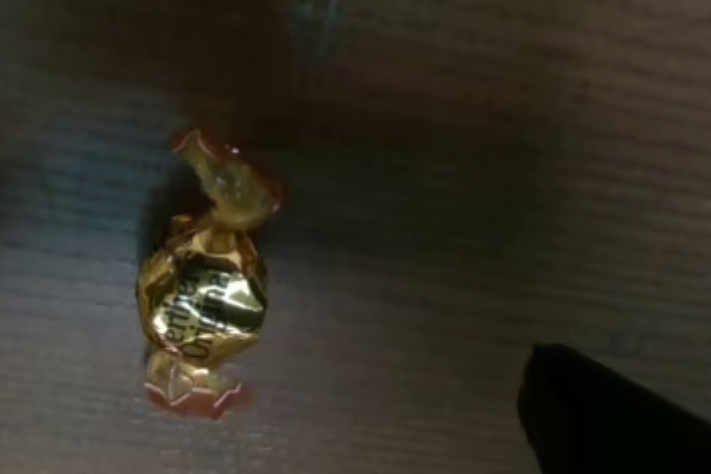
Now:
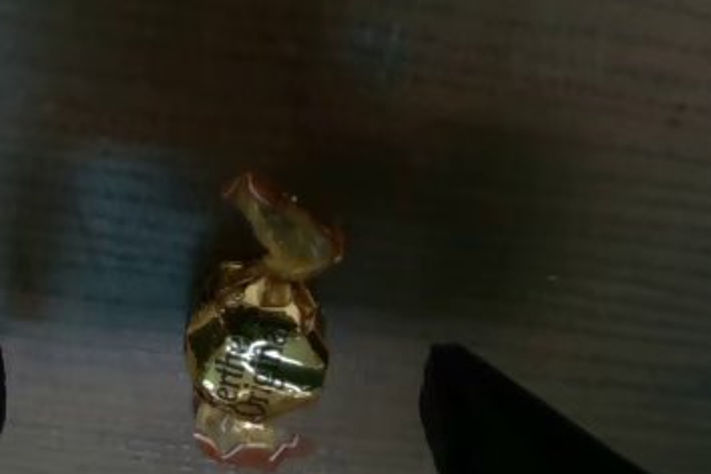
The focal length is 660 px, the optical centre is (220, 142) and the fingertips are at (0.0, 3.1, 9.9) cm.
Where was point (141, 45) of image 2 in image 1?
[102, 11]
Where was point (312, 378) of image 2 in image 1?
[252, 320]
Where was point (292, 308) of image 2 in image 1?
[235, 255]
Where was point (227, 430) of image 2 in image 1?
[175, 377]
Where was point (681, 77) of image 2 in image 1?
[585, 56]
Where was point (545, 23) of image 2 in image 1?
[466, 3]
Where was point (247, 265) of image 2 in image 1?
[195, 218]
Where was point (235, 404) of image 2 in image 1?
[182, 346]
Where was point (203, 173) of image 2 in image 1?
[156, 133]
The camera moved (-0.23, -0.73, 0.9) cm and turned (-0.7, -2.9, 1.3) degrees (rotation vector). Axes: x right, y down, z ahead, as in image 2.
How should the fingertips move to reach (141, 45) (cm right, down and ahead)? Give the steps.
Match in image 1: (102, 11)
Lens distortion: small
With the camera's turn undone = (102, 11) rotated by (0.7, 2.9, -1.3) degrees = (133, 6)
Parallax in y = 6 − 45 = -39 px
Pixels from centre = 6 − 142 = -136 px
Depth = (focal length × move down − pixels from centre × move ahead) / parallax = (660 × (-0.73) − (-136) × 0.9) / (-39) = (-481.8 − (-122.4)) / (-39) = -359.4 / (-39) = 9.2 cm
Right of the camera = (x − centre x) × depth / focal length = (141 − 220) × 9.2 / 660 = -1.1 cm
Down from the camera = (y − centre y) × depth / focal length = (45 − 142) × 9.2 / 660 = -1.4 cm
Offset = (right, down, depth) − fingertips = (-1.1, -1.4, 9.2) − (0.0, 3.1, 9.9) = (-1.1, -4.5, -0.7) cm
Would the fingertips close on that exact spot? no
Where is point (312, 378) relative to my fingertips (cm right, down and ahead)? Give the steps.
Match in image 1: (252, 320)
Lens distortion: small
With the camera's turn undone = (252, 320) rotated by (0.7, 2.9, -1.3) degrees = (289, 311)
Parallax in y = 311 − 378 = -67 px
Pixels from centre = 311 − 142 = 169 px
Depth = (focal length × move down − pixels from centre × move ahead) / parallax = (660 × (-0.73) − 169 × 0.9) / (-67) = (-481.8 − 152.1) / (-67) = -633.9 / (-67) = 9.5 cm
Right of the camera = (x − centre x) × depth / focal length = (312 − 220) × 9.5 / 660 = 1.3 cm
Down from the camera = (y − centre y) × depth / focal length = (378 − 142) × 9.5 / 660 = 3.4 cm
Offset = (right, down, depth) − fingertips = (1.3, 3.4, 9.5) − (0.0, 3.1, 9.9) = (1.3, 0.3, -0.4) cm
Would the fingertips close on that exact spot? yes
